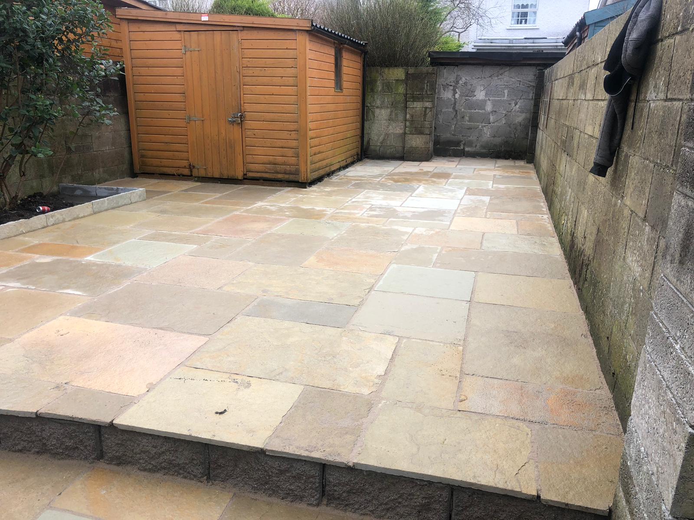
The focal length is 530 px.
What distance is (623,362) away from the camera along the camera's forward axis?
7.87 ft

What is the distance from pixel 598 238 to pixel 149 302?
2926 mm

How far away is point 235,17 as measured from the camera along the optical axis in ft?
24.1

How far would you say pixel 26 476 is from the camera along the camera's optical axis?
2234mm

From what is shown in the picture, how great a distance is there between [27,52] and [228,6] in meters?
9.04

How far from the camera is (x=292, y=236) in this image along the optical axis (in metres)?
5.25

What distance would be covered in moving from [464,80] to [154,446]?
10601 millimetres

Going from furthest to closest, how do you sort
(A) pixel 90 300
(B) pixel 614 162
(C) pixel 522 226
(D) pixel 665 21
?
1. (C) pixel 522 226
2. (A) pixel 90 300
3. (B) pixel 614 162
4. (D) pixel 665 21

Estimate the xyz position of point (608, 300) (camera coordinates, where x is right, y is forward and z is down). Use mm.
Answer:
(1388, 2820, 213)

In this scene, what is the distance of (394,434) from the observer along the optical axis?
2.18 m

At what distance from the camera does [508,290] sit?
12.6ft

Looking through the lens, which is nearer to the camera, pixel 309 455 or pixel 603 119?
pixel 309 455

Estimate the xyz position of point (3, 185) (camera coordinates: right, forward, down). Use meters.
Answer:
(-3.70, 5.71, -0.81)

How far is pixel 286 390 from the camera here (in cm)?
251

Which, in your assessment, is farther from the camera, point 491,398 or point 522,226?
point 522,226

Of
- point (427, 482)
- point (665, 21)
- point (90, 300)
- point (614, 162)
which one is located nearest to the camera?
point (427, 482)

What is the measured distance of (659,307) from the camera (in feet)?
5.27

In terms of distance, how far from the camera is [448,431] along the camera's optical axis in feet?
7.22

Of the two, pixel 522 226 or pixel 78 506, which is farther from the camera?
pixel 522 226

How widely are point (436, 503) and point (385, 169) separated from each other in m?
8.53

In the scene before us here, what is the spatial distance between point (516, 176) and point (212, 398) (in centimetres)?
798

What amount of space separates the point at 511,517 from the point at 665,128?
1692 mm

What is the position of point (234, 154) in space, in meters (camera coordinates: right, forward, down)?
(-1.68, 7.94, -1.58)
